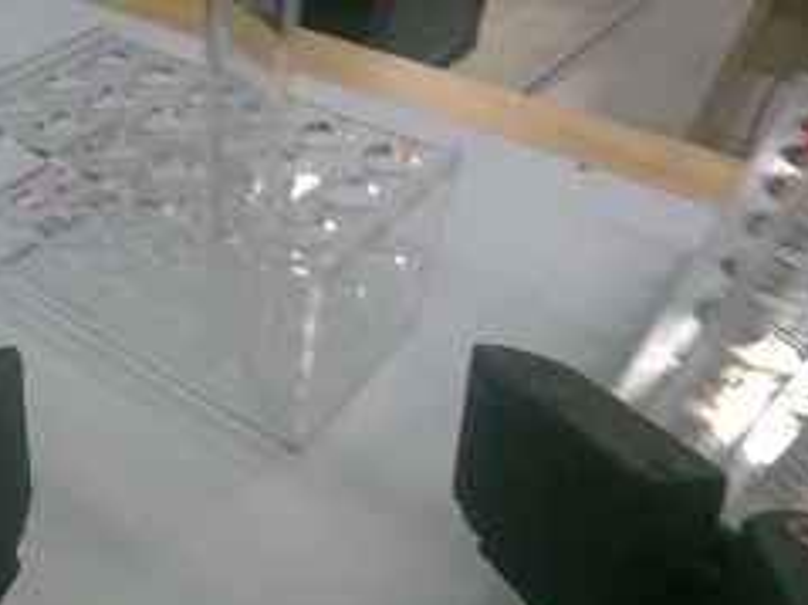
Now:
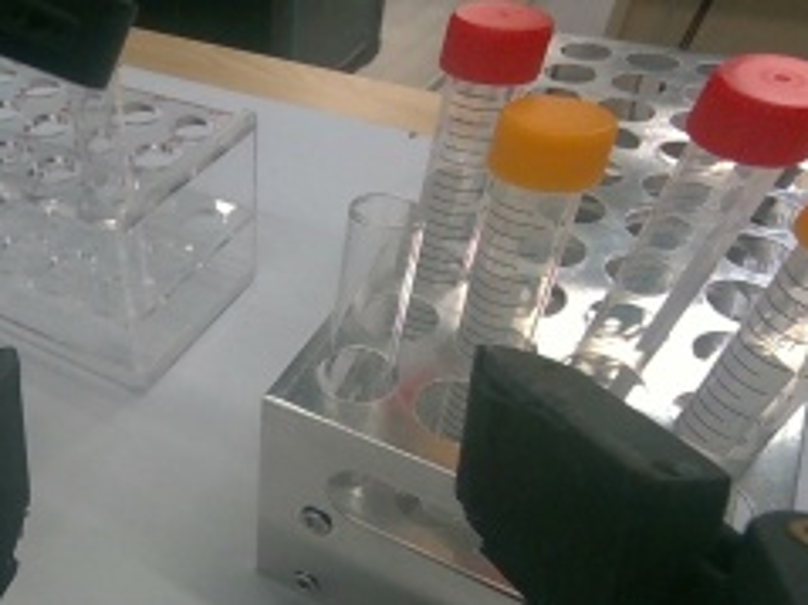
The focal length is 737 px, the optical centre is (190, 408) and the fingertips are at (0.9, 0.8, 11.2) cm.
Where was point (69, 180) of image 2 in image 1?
[237, 206]
